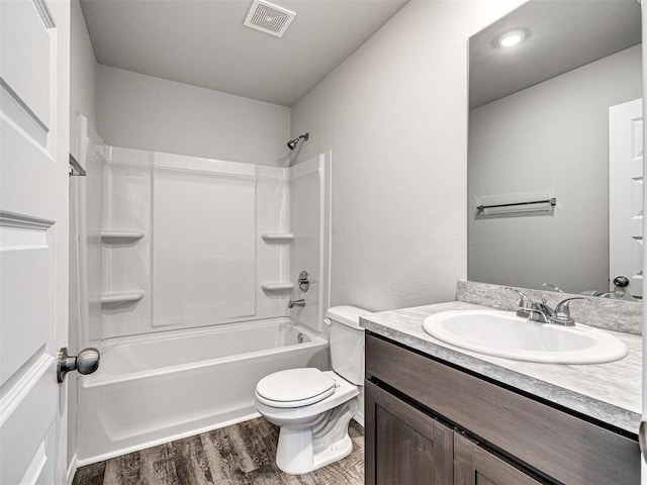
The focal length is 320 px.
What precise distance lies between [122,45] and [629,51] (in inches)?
105

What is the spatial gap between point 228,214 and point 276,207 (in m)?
0.47

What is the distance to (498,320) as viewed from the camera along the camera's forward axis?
1.15 metres

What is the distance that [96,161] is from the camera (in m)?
2.12

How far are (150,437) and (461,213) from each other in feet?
7.02

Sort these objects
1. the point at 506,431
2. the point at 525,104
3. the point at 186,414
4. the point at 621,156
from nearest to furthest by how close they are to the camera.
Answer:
the point at 506,431
the point at 621,156
the point at 525,104
the point at 186,414

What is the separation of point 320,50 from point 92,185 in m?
1.73

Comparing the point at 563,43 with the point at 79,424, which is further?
the point at 79,424

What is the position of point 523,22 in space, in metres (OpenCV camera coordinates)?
(0.79, -0.87, 1.28)

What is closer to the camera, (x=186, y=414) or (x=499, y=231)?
(x=499, y=231)

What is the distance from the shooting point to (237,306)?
2889mm

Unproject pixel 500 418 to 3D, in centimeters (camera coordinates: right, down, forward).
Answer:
(41, 40, 74)

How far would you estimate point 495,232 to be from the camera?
1.38 meters

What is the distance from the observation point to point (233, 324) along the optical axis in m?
2.86

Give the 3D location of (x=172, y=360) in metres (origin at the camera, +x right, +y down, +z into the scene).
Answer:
(-1.19, 0.93, 2.54)

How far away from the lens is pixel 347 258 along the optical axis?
2.30 metres

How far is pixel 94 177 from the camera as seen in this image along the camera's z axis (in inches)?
81.8

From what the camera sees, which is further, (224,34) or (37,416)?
(224,34)

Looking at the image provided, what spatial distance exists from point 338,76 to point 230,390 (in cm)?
234

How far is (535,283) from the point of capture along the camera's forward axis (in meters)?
1.23

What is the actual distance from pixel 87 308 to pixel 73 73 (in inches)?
50.8

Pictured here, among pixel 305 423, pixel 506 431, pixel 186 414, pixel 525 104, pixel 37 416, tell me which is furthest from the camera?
pixel 186 414

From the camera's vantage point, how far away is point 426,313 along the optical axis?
1.24m
